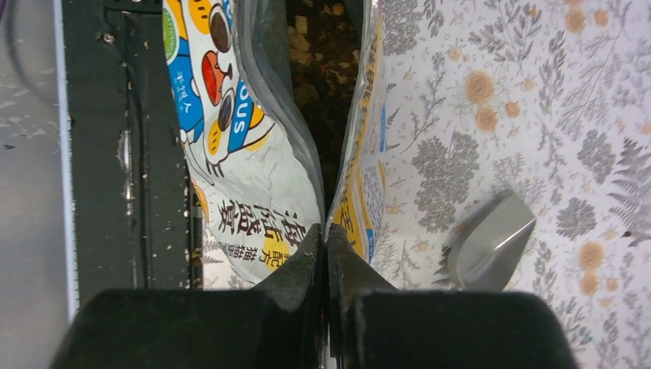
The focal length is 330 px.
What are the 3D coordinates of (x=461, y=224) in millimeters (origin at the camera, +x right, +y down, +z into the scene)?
(173, 47, 432)

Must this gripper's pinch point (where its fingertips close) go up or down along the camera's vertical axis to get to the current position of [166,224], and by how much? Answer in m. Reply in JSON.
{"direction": "down", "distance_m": 0.023}

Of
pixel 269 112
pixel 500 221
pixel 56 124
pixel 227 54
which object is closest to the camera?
pixel 269 112

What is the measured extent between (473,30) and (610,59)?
7.98 inches

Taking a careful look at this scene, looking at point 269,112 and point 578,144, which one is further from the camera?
point 578,144

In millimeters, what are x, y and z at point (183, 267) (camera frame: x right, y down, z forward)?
(-169, 92, 384)

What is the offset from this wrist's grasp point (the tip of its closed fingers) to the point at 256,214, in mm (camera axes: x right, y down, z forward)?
(-44, -2, 57)

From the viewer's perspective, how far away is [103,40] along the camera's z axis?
1.147 ft

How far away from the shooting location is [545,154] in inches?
17.31

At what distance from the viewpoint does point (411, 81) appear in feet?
1.331

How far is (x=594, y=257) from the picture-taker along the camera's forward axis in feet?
1.524

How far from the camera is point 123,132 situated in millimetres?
361

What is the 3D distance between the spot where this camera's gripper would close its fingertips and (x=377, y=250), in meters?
0.281

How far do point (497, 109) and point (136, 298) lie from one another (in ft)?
1.543

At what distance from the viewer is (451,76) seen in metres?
0.412

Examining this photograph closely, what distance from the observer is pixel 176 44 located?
0.224 meters

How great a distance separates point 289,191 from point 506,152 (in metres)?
0.369

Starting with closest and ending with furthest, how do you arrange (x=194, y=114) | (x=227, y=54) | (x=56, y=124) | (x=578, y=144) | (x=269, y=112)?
(x=269, y=112) < (x=227, y=54) < (x=194, y=114) < (x=56, y=124) < (x=578, y=144)

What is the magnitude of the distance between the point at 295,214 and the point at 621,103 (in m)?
0.520

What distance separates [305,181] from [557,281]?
0.471 meters

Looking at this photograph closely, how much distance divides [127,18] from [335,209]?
0.361 metres

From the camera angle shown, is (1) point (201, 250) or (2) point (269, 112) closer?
(2) point (269, 112)

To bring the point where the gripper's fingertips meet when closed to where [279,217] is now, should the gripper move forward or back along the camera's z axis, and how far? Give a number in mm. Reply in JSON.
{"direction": "forward", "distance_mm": 36}

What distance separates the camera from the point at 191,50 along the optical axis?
0.709ft

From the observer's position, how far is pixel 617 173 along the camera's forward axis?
0.458 metres

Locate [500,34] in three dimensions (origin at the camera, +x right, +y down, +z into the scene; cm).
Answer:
(21.7, -19.4, 41.7)

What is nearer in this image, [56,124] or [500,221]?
[56,124]
